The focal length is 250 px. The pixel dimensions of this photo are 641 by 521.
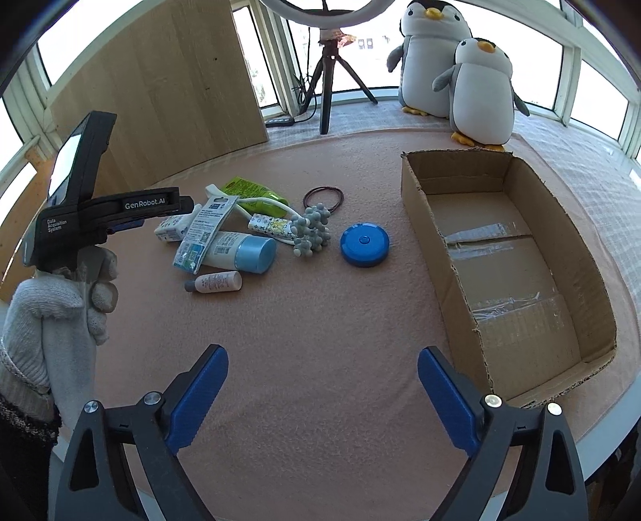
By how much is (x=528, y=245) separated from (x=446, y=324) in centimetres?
15.8

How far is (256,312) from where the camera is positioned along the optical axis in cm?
23.6

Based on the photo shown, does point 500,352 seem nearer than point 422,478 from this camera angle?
No

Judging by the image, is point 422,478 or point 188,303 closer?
point 422,478

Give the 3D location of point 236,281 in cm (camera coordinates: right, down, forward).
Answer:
(-8.8, 0.3, 24.7)

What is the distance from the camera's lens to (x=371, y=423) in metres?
0.17

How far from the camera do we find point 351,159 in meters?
0.34

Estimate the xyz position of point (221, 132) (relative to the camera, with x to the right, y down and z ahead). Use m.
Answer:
(-0.198, -0.287, 0.399)

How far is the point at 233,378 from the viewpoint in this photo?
0.20m

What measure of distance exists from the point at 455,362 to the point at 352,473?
0.400 feet

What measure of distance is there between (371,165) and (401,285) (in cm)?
19.5

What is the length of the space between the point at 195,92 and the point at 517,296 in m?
0.59

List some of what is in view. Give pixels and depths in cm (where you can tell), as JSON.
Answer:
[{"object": "tripod", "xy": [329, 80], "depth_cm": 34.3}, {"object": "open cardboard box", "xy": [460, 280]}]

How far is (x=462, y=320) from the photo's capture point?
14.8cm

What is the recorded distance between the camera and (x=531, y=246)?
0.688 ft

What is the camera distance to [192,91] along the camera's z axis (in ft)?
1.06

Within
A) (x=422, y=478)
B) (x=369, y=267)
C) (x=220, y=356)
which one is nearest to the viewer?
(x=220, y=356)

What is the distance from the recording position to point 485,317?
18.6cm
